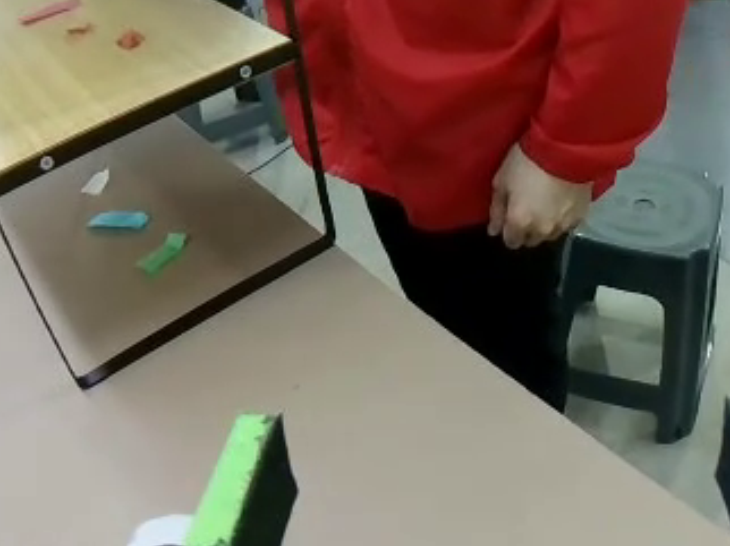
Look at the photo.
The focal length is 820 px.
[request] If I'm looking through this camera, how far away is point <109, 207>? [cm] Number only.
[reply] 66.5
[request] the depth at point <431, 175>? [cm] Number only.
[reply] 69.9
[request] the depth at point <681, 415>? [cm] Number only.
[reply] 135.8
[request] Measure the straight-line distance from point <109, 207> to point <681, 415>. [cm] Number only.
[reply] 108.1
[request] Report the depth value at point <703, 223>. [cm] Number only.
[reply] 120.1
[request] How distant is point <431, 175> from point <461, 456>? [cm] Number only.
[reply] 31.7
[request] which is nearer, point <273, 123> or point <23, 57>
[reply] point <23, 57>
